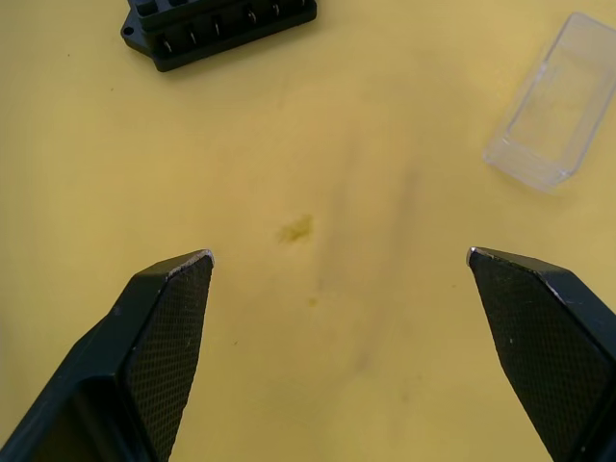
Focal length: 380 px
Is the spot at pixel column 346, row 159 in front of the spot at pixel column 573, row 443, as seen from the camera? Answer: No
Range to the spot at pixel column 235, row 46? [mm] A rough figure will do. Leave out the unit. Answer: 199
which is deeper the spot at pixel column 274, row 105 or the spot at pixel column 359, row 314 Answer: spot at pixel column 274, row 105
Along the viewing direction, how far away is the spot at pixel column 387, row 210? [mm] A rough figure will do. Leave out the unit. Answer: 179
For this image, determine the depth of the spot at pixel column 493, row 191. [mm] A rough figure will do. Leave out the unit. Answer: 183
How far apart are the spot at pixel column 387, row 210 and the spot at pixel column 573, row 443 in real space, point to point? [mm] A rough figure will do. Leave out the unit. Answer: 124
